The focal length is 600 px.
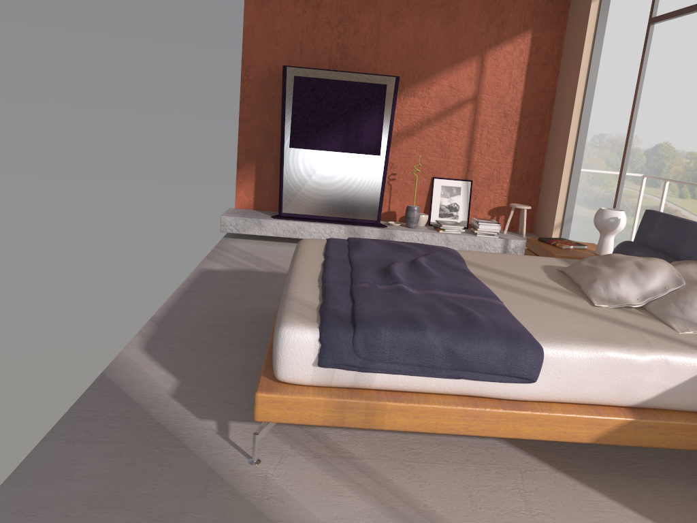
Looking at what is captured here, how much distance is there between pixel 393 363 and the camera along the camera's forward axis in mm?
2370

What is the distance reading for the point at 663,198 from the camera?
236 inches

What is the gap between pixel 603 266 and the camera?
3326 millimetres

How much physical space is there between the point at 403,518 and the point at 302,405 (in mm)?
555

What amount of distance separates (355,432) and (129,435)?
0.97 metres

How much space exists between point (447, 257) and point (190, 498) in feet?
7.02

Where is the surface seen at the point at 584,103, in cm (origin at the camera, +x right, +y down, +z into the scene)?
(241, -161, 617)

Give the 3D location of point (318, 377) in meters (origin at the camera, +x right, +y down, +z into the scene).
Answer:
(-0.12, 0.46, 2.40)

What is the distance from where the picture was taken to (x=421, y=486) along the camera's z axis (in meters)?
2.36

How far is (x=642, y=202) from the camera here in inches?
844

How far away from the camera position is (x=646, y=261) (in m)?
3.18

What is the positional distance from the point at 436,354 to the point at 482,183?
4.90 meters

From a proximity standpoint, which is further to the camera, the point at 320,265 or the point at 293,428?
the point at 320,265

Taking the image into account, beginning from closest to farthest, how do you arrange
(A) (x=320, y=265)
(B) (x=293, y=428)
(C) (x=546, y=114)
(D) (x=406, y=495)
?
1. (D) (x=406, y=495)
2. (B) (x=293, y=428)
3. (A) (x=320, y=265)
4. (C) (x=546, y=114)

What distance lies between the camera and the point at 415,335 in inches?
92.6

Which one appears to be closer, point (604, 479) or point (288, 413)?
point (288, 413)

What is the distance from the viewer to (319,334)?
2371mm

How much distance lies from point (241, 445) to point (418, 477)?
75 centimetres

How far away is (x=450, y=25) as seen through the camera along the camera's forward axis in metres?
6.53

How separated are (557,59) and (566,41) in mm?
198

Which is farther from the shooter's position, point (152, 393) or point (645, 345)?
point (152, 393)

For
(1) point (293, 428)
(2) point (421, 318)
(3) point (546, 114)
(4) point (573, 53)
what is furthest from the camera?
(3) point (546, 114)

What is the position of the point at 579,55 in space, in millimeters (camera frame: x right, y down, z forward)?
(2359, -2102, 6163)
